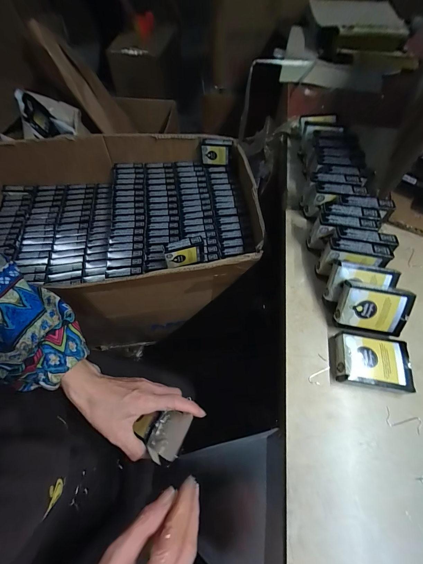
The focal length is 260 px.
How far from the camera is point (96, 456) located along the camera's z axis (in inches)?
14.29

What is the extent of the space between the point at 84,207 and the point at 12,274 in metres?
0.344

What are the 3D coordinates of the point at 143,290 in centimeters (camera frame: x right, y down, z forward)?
(-11.8, 1.4, 44.5)

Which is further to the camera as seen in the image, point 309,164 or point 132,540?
point 309,164

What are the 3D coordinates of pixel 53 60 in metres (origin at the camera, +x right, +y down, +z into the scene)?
(-0.413, -0.582, 0.675)

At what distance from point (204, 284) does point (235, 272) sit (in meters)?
0.062

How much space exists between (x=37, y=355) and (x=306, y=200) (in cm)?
41.9

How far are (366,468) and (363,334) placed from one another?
5.27 inches

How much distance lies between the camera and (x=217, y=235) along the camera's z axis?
52.7 cm

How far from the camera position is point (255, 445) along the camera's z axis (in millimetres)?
297

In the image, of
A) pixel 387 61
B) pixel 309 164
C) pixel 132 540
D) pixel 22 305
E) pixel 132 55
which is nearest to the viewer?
pixel 132 540

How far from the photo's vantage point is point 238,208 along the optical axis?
0.556 meters

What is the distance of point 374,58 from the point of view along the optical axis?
57.9cm

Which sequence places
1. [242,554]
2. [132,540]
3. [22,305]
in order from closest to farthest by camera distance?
[132,540]
[242,554]
[22,305]

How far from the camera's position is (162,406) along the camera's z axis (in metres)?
0.322

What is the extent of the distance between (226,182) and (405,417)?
0.527m

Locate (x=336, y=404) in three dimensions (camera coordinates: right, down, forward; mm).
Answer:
(135, 133, 279)

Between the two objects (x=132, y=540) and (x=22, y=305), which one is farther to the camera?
(x=22, y=305)

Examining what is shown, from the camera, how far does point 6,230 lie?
58.1 cm

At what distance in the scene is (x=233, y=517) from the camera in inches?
11.52

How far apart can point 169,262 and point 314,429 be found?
1.071 ft

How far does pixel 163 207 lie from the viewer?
0.572 metres

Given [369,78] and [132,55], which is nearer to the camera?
[369,78]
